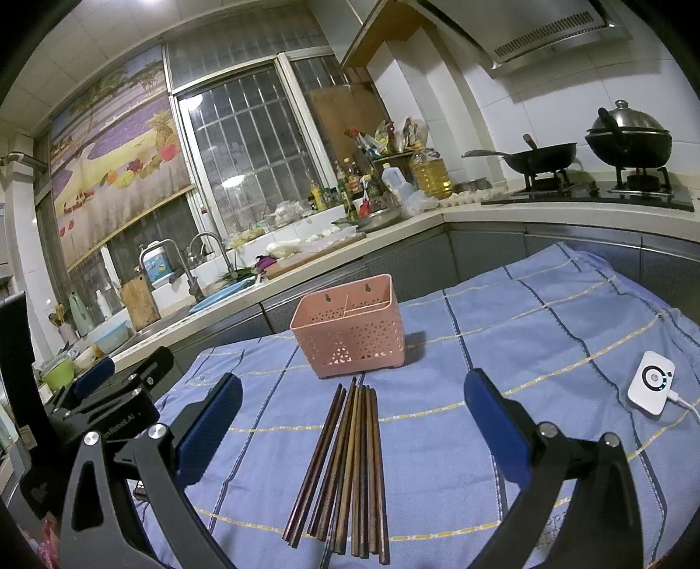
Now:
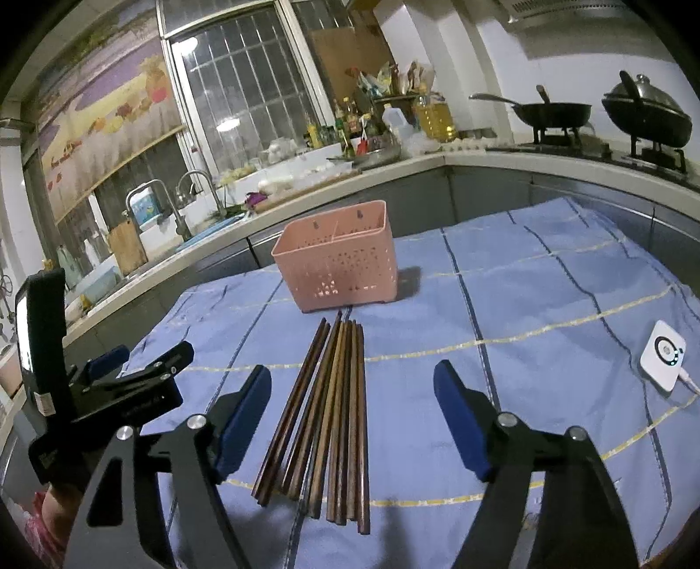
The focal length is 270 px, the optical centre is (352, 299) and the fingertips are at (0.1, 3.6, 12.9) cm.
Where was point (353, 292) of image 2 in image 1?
[365, 359]
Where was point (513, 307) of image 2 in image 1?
[509, 363]
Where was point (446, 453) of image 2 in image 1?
[452, 494]
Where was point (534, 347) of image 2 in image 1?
[527, 398]
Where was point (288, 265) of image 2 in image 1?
[304, 337]
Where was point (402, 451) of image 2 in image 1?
[414, 495]
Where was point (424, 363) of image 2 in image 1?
[431, 420]
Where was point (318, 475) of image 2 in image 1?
[343, 519]
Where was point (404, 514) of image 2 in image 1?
[418, 545]
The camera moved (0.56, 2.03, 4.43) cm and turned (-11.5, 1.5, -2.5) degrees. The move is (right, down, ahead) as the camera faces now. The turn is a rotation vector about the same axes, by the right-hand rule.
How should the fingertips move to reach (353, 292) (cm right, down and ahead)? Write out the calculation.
Same point in image 1: (365, 359)
Lens distortion: too large to triangulate
Estimated depth: about 37.5 cm
Right of the camera = (x - centre x) * depth / focal length = (353 - 352) * 37.5 / 270 = 0.1 cm
Down from the camera = (y - centre y) * depth / focal length = (292 - 299) * 37.5 / 270 = -1.0 cm
Offset = (right, down, depth) - fingertips = (0.1, -1.0, 37.5) - (0.1, 3.6, 12.9) = (0.0, -4.6, 24.6) cm
Would closing now pinch that exact spot? no
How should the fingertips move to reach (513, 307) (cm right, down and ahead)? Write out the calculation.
Same point in image 1: (509, 363)
Lens distortion: too large to triangulate
Estimated depth: about 28.2 cm
Right of the camera: about 19.3 cm
Down from the camera: about 1.0 cm
Offset = (right, down, depth) - fingertips = (19.3, 1.0, 28.2) - (0.1, 3.6, 12.9) = (19.2, -2.6, 15.3) cm
Would closing now pinch that exact spot? no
